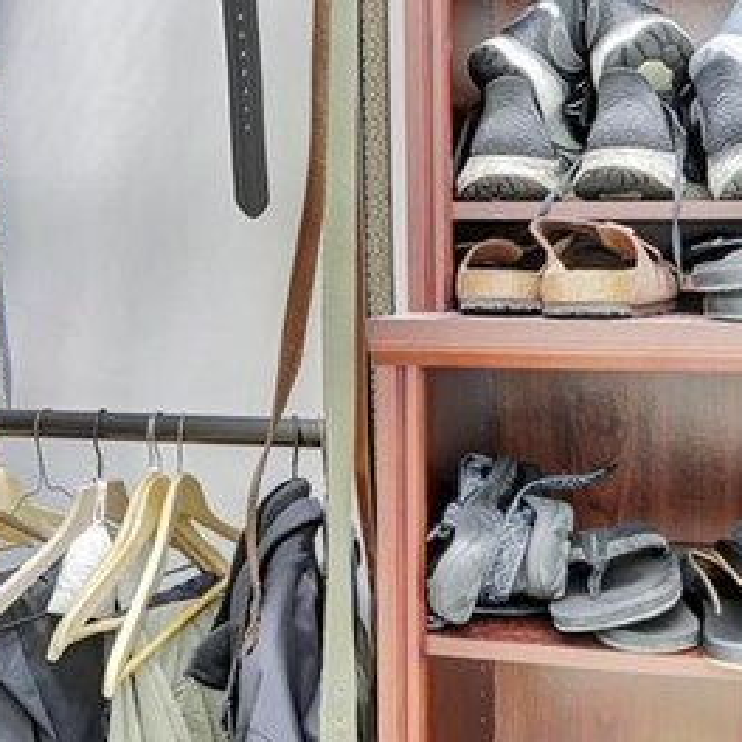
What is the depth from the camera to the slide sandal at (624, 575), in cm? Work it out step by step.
Opposite edges: (551, 602), (681, 601)
Real size across the view: about 11.7 cm
Size in pixels = sqrt((681 - 551)^2 + (602 - 601)^2) = 130 px
Focal length: about 1290 px
Depth = focal length * real size / size in pixels = 1290 * 11.7 / 130 = 116.1 cm
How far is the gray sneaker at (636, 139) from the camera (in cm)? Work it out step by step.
Opposite edges: (627, 65), (627, 200)
Real size across the view: about 12.2 cm
Size in pixels = 200 - 65 = 135 px
Depth = focal length * real size / size in pixels = 1290 * 12.2 / 135 = 116.6 cm
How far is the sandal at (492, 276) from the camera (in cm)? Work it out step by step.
Opposite edges: (455, 276), (540, 276)
Real size across the view: about 7.4 cm
Size in pixels = 540 - 455 = 85 px
Depth = focal length * real size / size in pixels = 1290 * 7.4 / 85 = 112.3 cm
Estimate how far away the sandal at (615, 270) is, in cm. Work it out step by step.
Opposite edges: (538, 277), (678, 272)
Real size across the view: about 11.6 cm
Size in pixels = sqrt((678 - 538)^2 + (277 - 272)^2) = 140 px
Depth = focal length * real size / size in pixels = 1290 * 11.6 / 140 = 106.9 cm
